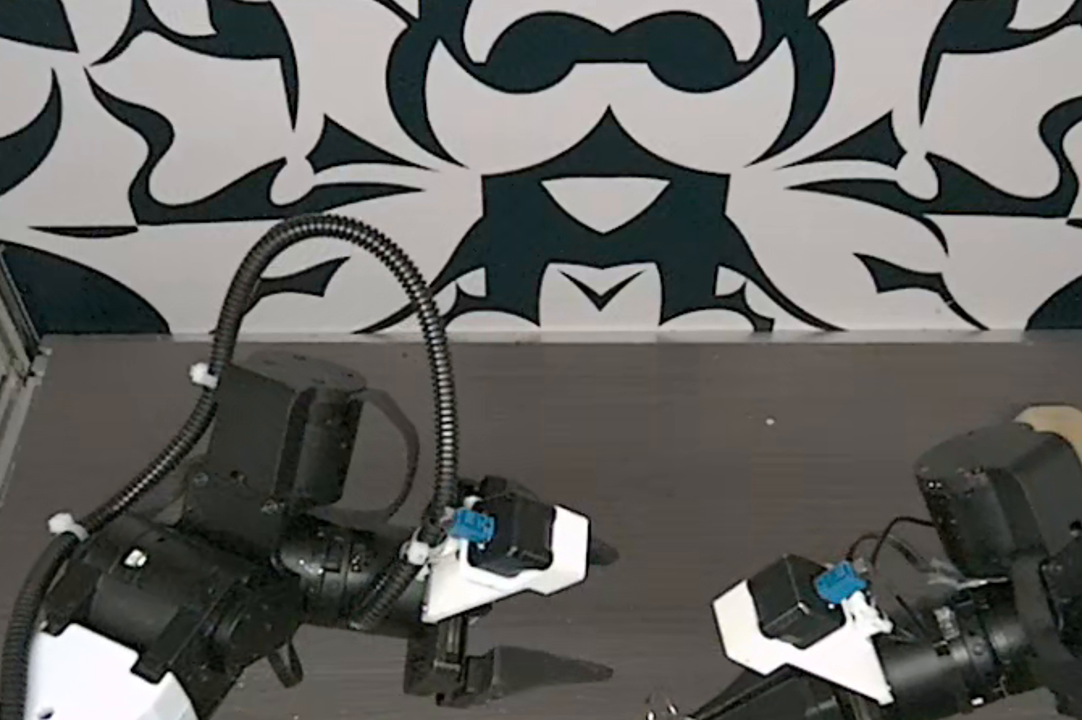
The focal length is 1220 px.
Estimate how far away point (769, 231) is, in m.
1.182
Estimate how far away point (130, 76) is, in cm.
104.3
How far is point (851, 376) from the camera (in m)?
1.246
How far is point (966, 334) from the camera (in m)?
1.268
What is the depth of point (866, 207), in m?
1.163
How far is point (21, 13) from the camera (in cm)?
99.9
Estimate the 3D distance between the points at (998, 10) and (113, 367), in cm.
88.6
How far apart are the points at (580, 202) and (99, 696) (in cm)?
78.9
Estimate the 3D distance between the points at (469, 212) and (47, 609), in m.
0.735
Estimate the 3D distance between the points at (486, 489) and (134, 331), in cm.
77.1
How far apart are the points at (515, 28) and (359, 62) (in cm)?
13.7
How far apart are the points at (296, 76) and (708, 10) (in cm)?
35.3
